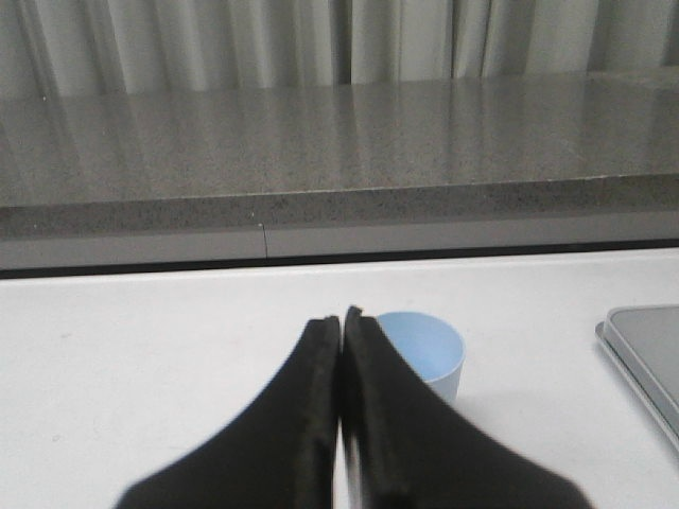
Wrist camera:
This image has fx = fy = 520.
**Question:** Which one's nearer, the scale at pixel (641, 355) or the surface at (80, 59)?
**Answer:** I'd say the scale at pixel (641, 355).

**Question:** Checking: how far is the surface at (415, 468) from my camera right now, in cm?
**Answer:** 6.4 centimeters or so.

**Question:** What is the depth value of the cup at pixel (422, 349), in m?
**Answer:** Maybe 0.387 meters.

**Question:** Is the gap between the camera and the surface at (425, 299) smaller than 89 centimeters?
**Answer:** Yes

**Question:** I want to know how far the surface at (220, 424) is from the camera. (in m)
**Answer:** 0.403 meters or so.

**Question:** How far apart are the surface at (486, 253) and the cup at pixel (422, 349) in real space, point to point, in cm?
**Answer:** My estimate is 26.2 centimeters.

